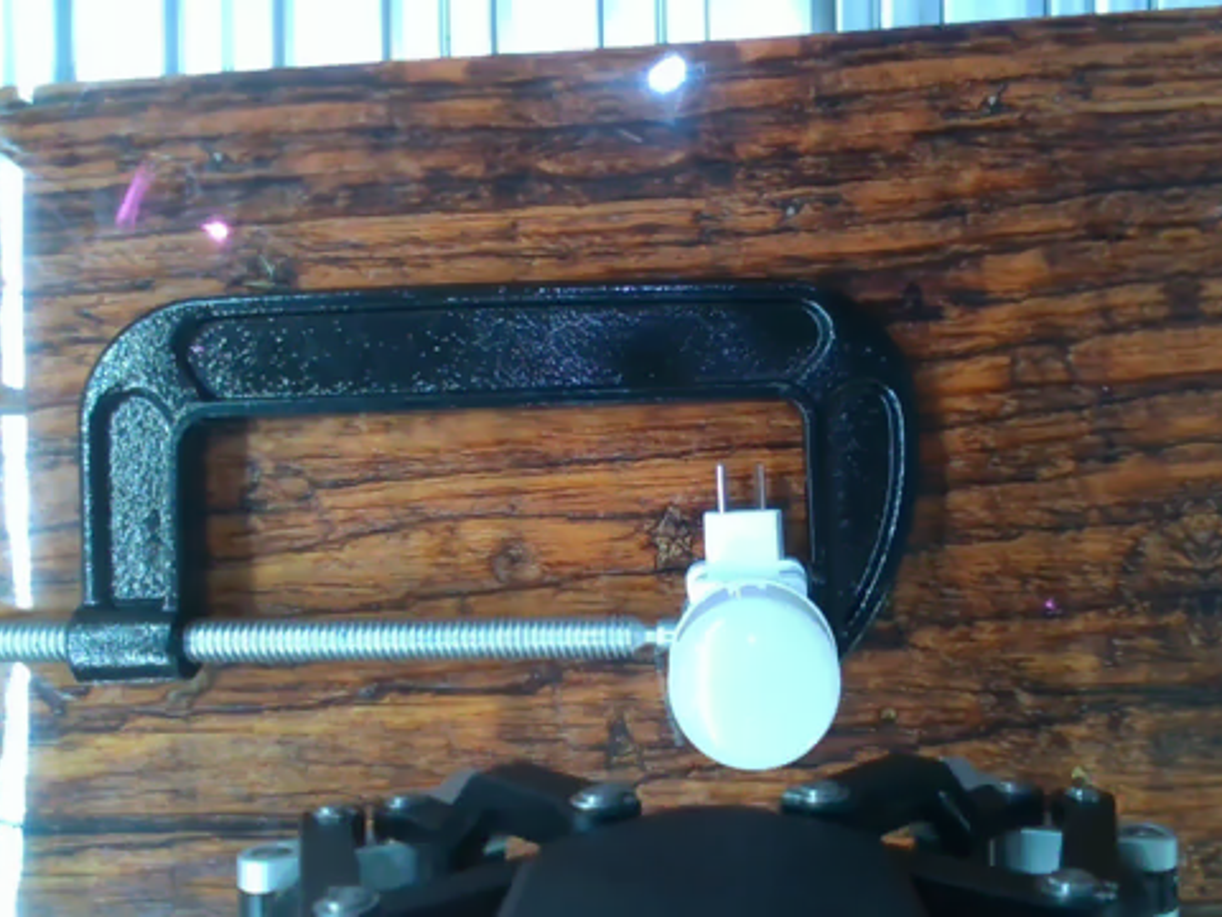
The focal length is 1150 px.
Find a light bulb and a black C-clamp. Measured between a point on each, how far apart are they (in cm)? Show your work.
Light bulb: pixel (752, 676), depth ≈ 31.7 cm
Black C-clamp: pixel (497, 350), depth ≈ 41.0 cm
Offset in the image plane ≈ 13.3 cm
Depth offset = 41.0 − 31.7 = 9.3 cm
Distance = √(offset in the image plane² + depth offset²) = √(13.3² + 9.3²) = 16.2 cm
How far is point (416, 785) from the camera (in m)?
0.42
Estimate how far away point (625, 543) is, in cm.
42.2
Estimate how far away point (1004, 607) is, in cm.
42.4
